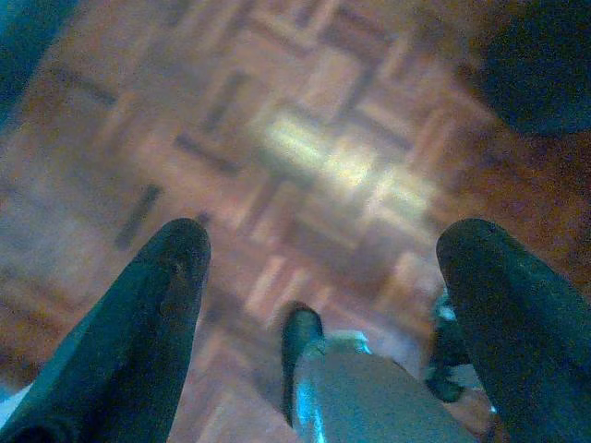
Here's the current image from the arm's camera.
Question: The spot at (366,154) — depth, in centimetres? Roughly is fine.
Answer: About 66 cm.

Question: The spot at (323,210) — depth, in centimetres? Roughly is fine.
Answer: About 65 cm.

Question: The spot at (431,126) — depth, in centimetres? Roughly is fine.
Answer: About 66 cm.

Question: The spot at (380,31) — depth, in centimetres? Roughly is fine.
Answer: About 66 cm.

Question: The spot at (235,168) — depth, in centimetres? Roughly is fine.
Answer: About 65 cm.

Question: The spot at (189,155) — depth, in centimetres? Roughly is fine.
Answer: About 64 cm.

